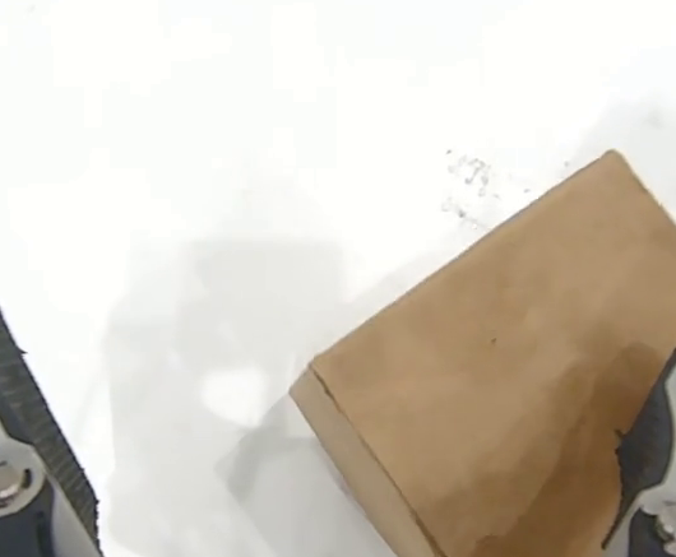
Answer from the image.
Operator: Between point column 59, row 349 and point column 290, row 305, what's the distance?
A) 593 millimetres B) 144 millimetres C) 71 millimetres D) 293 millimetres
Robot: C
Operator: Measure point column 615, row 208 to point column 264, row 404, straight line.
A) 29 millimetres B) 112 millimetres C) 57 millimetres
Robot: B
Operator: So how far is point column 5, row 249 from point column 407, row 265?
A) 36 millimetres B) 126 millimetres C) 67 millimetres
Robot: B
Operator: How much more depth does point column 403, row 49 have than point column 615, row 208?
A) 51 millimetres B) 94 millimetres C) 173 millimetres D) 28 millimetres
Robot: B
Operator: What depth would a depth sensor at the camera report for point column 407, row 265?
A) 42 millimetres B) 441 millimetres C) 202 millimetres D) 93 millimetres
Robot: C
